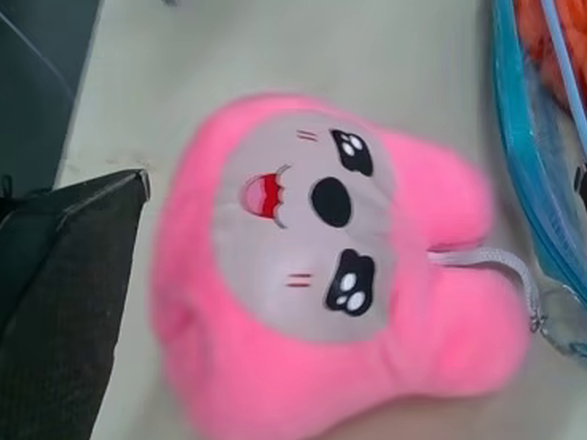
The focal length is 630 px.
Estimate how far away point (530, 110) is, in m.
0.203
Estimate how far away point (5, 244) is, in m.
0.070
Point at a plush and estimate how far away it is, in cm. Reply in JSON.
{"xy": [303, 308], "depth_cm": 13.0}
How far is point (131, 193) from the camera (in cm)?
9.8
